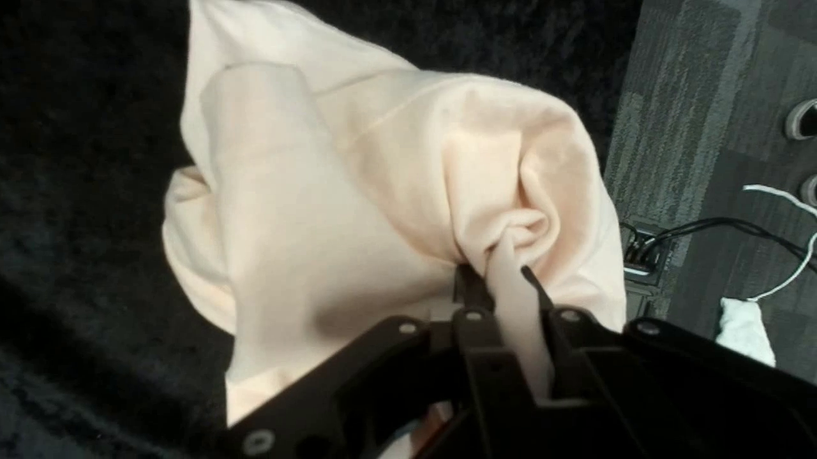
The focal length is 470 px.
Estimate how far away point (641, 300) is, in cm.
131.4
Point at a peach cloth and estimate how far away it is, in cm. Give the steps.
Location: (384, 171)
Opposite edges: (166, 215), (600, 176)
Size in the image = √((600 − 166)² + (215 − 176)²) = 436 px
Actual size ≈ 15.8 cm
Depth = focal length × actual size ÷ size in the image = 470 × 15.8 ÷ 436 = 17.0 cm
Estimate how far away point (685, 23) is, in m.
1.19
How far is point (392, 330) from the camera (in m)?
0.12
